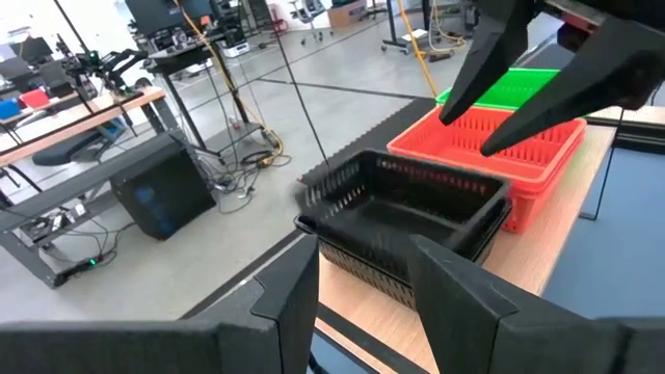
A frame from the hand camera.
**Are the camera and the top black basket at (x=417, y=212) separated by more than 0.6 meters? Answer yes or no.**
No.

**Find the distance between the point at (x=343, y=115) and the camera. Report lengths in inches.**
About 130.1 inches from the camera.

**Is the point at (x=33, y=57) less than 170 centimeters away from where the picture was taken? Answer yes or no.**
No.

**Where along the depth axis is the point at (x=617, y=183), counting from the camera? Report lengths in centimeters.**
Depth: 53.0 centimeters.

